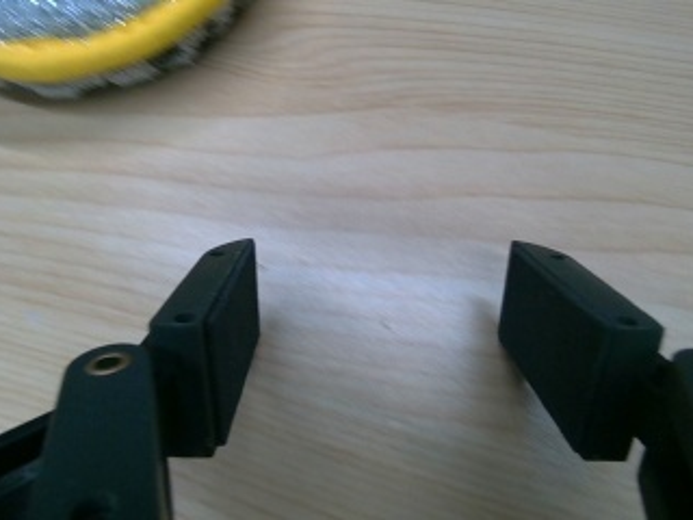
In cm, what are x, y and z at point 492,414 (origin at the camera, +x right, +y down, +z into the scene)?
(3.2, 3.4, 10.3)

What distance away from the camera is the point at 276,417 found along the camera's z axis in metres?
0.102

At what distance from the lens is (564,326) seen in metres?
0.075

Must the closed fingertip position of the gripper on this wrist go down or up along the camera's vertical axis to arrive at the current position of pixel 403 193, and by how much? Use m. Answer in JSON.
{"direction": "up", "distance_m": 0.024}

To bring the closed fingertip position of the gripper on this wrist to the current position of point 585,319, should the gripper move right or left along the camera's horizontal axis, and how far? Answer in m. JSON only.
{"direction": "right", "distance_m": 0.028}

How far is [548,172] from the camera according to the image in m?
0.131

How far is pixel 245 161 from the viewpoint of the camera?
13.2 centimetres

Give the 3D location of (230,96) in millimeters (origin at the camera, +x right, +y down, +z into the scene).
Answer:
(-35, -50, 142)

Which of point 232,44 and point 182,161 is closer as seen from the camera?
point 182,161

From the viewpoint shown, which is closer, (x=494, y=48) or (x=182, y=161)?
(x=182, y=161)

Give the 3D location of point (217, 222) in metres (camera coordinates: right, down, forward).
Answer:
(-0.034, -0.010, 0.123)

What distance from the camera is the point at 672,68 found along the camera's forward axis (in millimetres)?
149

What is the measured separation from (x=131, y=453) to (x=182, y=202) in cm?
8.7

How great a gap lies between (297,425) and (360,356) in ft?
0.067

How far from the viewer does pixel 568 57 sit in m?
0.151

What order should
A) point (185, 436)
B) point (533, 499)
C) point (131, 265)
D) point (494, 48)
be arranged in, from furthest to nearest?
point (494, 48)
point (131, 265)
point (533, 499)
point (185, 436)

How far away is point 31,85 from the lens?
131 mm

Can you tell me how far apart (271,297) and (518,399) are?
61mm

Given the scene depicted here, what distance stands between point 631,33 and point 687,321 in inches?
3.96

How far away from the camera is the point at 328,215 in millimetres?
124

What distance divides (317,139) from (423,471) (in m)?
0.090

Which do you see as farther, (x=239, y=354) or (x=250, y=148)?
(x=250, y=148)

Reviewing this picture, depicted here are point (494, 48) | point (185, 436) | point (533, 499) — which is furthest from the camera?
point (494, 48)

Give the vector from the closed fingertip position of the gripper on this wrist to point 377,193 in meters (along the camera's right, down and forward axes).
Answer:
(0.001, -0.024, 0.015)

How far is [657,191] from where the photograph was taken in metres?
0.129

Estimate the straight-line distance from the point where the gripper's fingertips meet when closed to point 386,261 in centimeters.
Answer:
0.9
